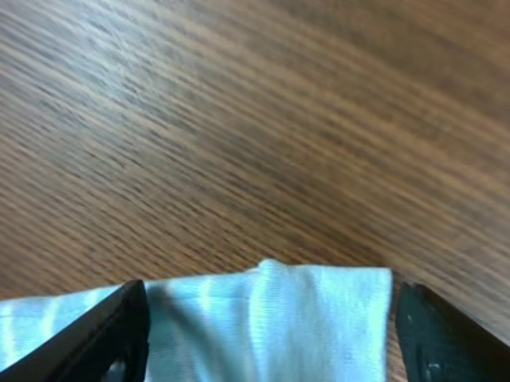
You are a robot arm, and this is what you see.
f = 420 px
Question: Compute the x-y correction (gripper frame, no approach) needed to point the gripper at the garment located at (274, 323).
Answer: 0.2 cm left, then 1.2 cm down.

